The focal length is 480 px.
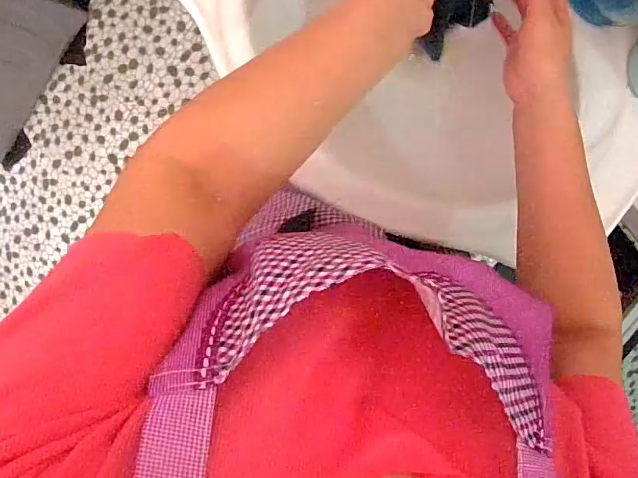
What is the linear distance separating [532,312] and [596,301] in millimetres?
71

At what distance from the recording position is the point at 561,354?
297mm

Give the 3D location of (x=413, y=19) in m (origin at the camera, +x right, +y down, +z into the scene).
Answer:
(0.073, -0.165, 0.331)

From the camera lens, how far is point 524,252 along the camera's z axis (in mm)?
376

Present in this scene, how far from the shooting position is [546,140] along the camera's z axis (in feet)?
1.134

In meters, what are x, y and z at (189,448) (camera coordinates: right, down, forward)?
(-0.047, 0.078, 0.161)

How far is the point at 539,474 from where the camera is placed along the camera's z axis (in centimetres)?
18.9

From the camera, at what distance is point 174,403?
175 mm

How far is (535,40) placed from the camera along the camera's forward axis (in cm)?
34.1

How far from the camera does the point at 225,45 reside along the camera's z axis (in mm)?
465

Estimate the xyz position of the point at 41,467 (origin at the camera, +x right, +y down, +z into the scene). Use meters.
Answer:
(-0.097, 0.083, 0.137)

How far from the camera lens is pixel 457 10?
0.472 meters

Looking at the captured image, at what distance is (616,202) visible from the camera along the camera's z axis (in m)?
0.488
